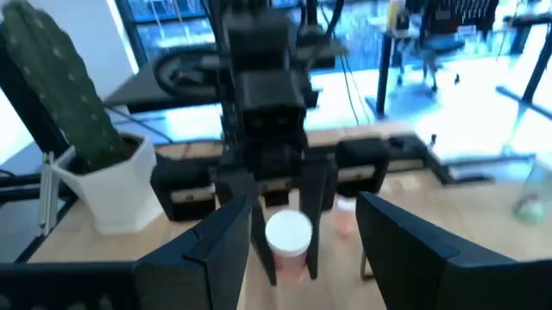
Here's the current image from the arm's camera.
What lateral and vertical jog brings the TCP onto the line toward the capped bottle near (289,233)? The gripper is lined up with the capped bottle near (289,233) once it moves 6 millimetres left and 43 millimetres down.
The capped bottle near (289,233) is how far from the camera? The distance from the camera to the capped bottle near (289,233) is 160 millimetres.
